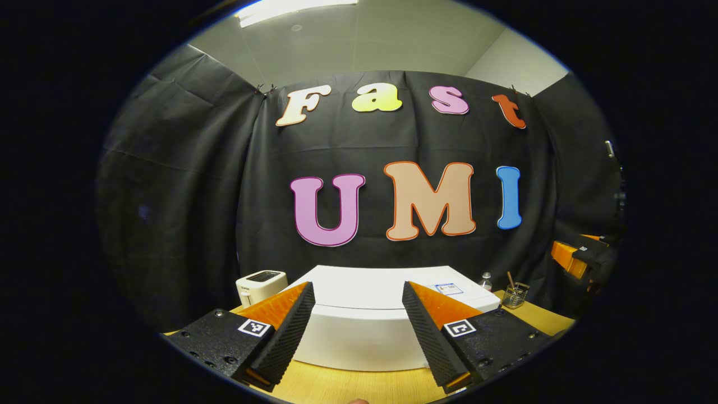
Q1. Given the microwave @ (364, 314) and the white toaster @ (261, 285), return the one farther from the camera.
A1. The white toaster lies farther out.

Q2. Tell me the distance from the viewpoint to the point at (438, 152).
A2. Close to 605 mm.

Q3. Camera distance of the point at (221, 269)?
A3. 574 mm.

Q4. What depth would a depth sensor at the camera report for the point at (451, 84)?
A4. Roughly 629 mm from the viewpoint.

